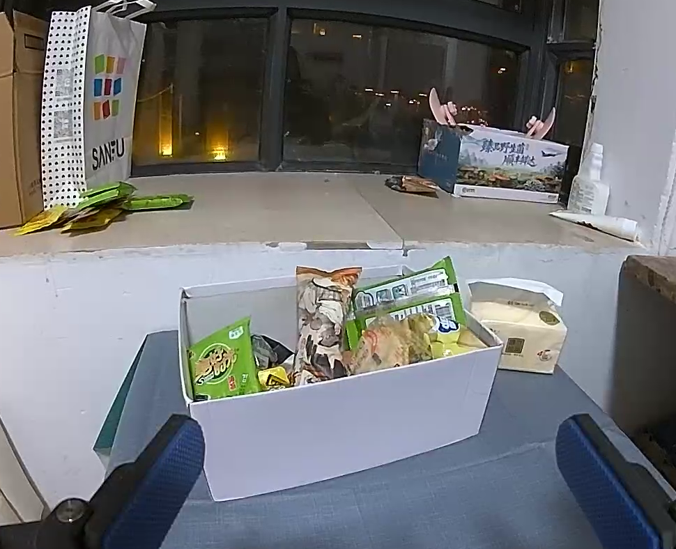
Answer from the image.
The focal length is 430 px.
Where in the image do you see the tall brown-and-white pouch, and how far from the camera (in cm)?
column 322, row 327, 42.5 cm
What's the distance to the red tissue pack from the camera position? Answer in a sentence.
This photo doesn't show any red tissue pack.
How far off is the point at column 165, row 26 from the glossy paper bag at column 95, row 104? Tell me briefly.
roughly 32.1 cm
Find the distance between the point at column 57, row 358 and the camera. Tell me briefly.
Maybe 57.3 cm.
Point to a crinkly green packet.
column 221, row 366
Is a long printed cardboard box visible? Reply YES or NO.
YES.
